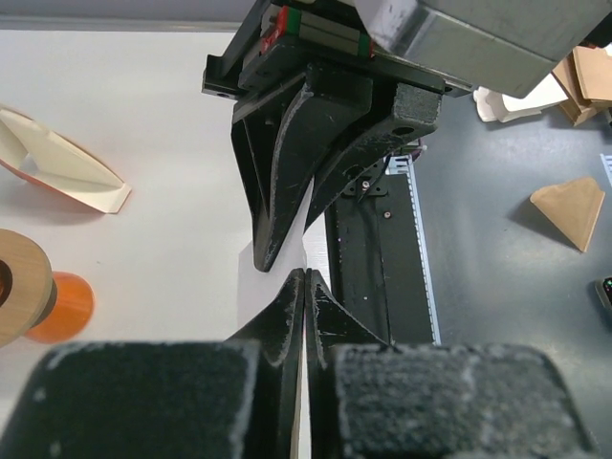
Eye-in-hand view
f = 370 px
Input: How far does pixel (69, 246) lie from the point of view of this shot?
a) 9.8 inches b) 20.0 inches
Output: b
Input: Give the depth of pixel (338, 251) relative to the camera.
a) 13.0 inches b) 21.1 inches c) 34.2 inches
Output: b
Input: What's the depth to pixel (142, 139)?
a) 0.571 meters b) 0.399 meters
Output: a
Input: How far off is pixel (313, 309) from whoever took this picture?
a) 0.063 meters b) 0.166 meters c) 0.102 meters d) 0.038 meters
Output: c
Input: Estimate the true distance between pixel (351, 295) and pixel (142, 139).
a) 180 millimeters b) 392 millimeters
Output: b
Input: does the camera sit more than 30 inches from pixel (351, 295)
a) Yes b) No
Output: b
